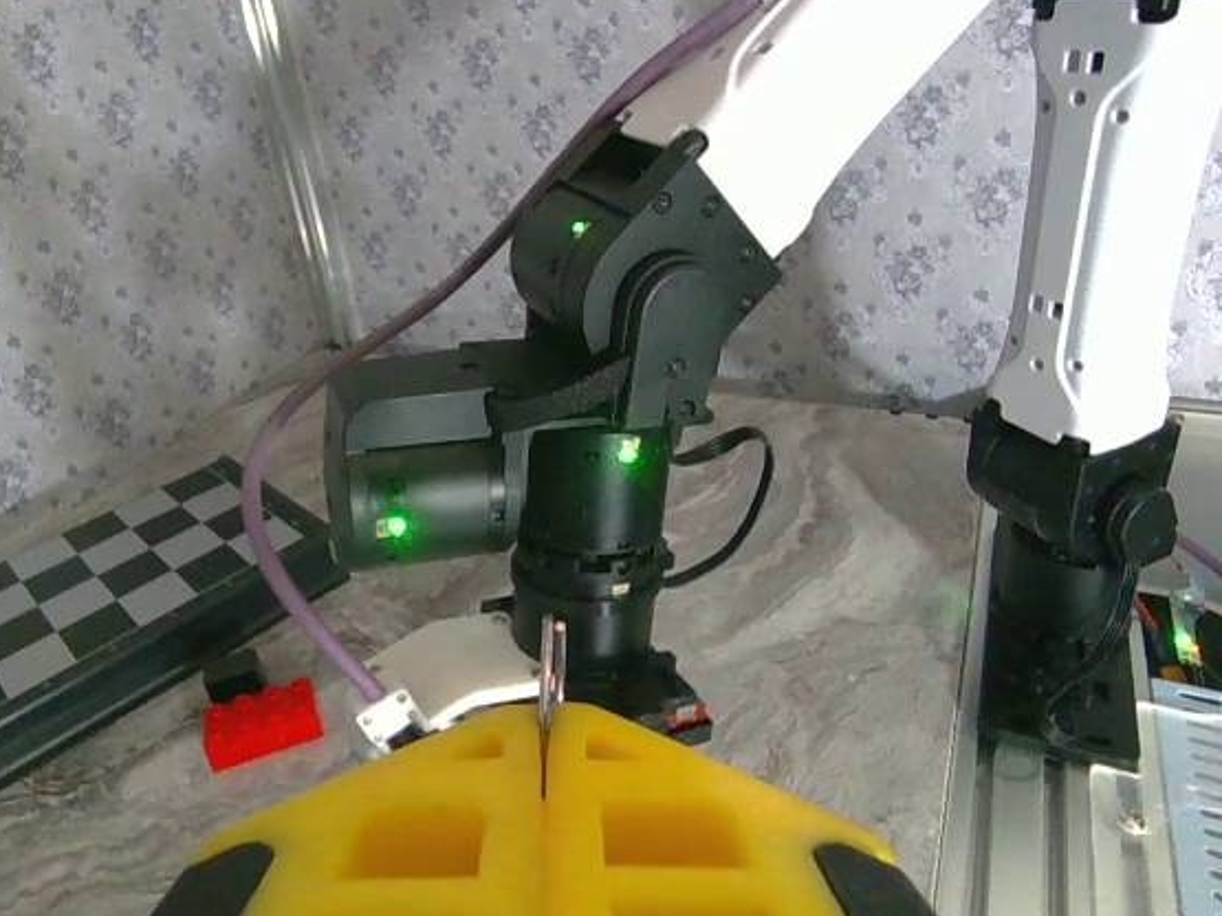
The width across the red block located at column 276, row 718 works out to 4 cm.
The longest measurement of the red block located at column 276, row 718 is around 6 cm.
